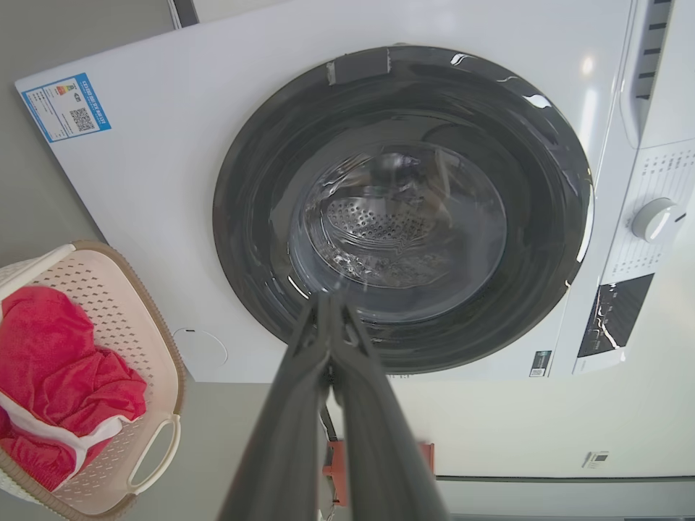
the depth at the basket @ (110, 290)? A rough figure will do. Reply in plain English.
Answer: The estimated depth of the basket @ (110, 290) from the camera is 47 cm.
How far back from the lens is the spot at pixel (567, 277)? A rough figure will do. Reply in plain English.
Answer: Judging by eye, the spot at pixel (567, 277) is 49 cm from the camera.
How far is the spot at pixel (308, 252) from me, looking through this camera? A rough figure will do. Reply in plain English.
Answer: From where the picture was taken, the spot at pixel (308, 252) is about 56 cm away.
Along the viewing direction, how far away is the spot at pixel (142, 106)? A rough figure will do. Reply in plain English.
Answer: The photo places the spot at pixel (142, 106) at a depth of 45 cm.
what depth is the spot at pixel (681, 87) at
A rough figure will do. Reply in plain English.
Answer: The camera sees the spot at pixel (681, 87) at a depth of 40 cm.
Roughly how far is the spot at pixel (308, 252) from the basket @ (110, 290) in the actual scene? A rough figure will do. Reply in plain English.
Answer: The spot at pixel (308, 252) and the basket @ (110, 290) sit about 28 cm from each other.
